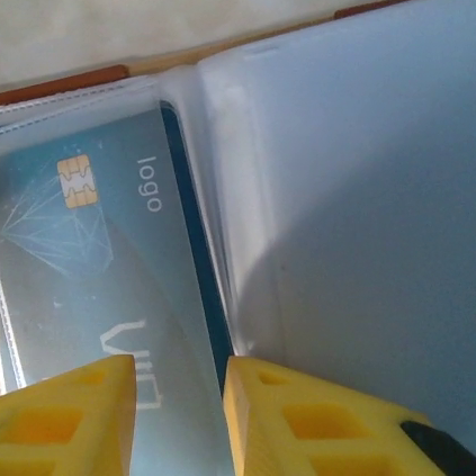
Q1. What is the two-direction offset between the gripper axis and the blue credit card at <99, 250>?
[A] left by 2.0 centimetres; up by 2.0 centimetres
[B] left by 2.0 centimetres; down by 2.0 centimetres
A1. A

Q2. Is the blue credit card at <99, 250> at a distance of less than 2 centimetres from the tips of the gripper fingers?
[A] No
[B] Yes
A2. A

